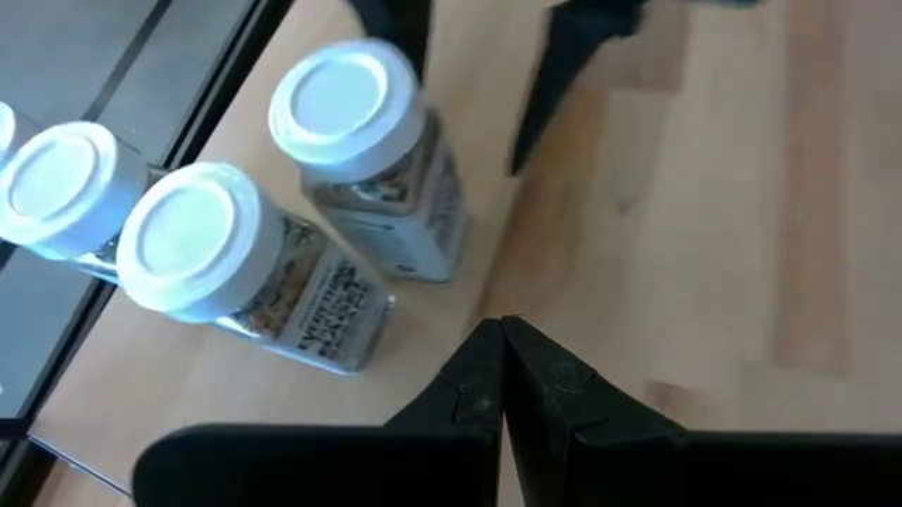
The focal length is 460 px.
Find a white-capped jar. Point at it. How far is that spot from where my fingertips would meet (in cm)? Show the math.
Where the fingertips would meet: at (496, 336), depth ≈ 11.0 cm
White-capped jar: at (355, 127), depth ≈ 12.7 cm
Forward = object depth - fingertip depth = 12.7 - 11.0 = 1.7 cm
Right of the fingertips ≈ -3.8 cm
Down from the fingertips ≈ -5.5 cm
Straight-line distance = √(forward² + right² + down²) = √(1.7² + (-3.8)² + (-5.5)²) = 6.9 cm
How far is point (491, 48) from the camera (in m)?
0.269
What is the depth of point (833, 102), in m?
0.264
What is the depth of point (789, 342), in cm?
22.2
